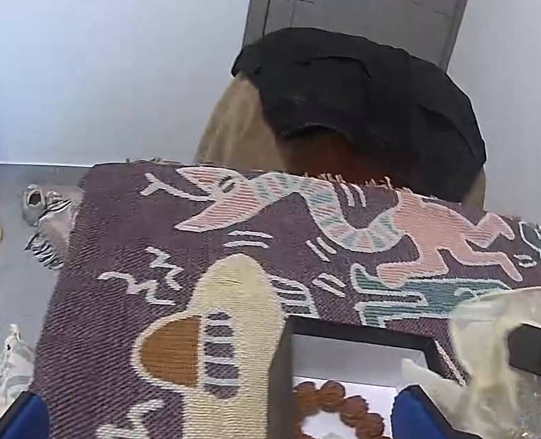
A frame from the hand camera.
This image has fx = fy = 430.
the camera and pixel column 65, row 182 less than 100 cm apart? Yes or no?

No.

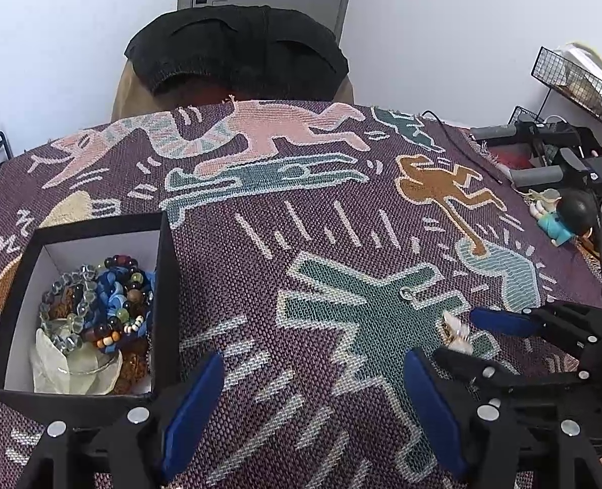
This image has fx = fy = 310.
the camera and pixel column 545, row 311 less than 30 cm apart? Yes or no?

Yes.

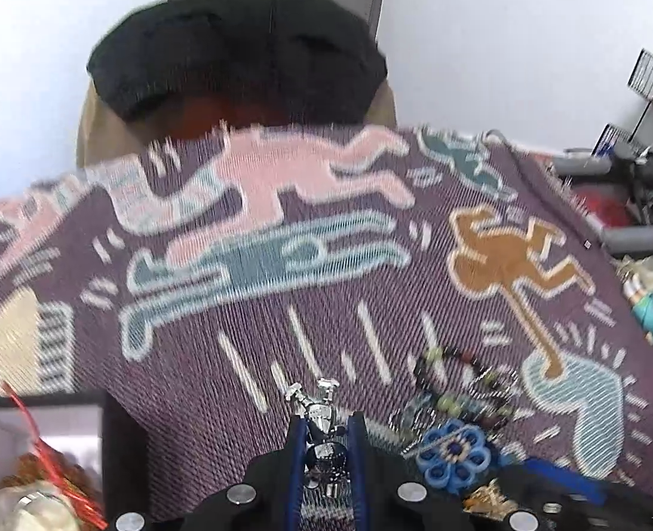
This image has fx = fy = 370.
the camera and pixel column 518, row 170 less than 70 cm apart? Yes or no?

Yes.

